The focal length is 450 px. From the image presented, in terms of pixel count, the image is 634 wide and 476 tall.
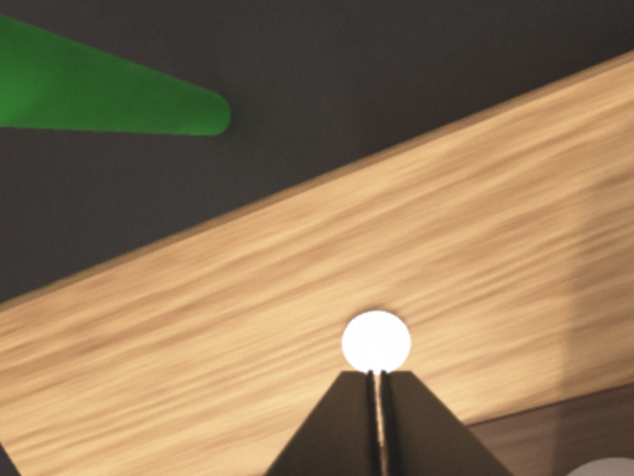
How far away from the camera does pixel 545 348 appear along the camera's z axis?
0.537 ft

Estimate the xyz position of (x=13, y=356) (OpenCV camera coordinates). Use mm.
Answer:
(-114, 45, 179)

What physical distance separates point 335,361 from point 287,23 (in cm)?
90.6

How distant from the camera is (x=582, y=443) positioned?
0.17 m

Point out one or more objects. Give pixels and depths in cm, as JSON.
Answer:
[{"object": "coin", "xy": [376, 341], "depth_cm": 16.6}]

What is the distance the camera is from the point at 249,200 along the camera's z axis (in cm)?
101.7

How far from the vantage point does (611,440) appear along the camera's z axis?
0.17 m

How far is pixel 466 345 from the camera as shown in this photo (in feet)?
0.54

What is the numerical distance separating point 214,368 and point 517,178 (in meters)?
0.13

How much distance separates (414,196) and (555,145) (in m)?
0.05

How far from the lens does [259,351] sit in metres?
0.17

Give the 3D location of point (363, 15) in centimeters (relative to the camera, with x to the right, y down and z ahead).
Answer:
(9.5, -44.8, 92.2)

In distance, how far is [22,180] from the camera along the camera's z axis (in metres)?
1.04

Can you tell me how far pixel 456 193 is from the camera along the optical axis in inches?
6.08
